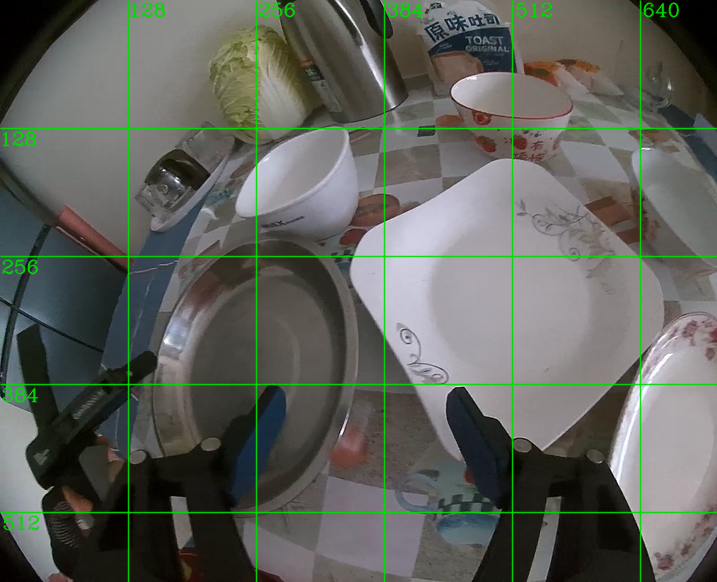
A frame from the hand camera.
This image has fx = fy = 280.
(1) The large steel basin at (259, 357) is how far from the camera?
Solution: ~0.218 meters
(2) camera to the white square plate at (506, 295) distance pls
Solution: ~0.157 meters
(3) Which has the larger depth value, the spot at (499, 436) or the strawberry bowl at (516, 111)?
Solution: The strawberry bowl at (516, 111)
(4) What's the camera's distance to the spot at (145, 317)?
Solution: ~0.341 meters
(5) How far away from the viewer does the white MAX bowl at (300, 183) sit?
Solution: ~0.272 meters
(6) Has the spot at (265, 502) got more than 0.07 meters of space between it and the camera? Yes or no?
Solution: Yes
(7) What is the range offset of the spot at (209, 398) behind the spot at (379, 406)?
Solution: ~0.056 meters
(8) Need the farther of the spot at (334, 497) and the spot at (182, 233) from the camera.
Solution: The spot at (182, 233)
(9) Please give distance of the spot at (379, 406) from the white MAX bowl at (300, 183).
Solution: ~0.242 meters
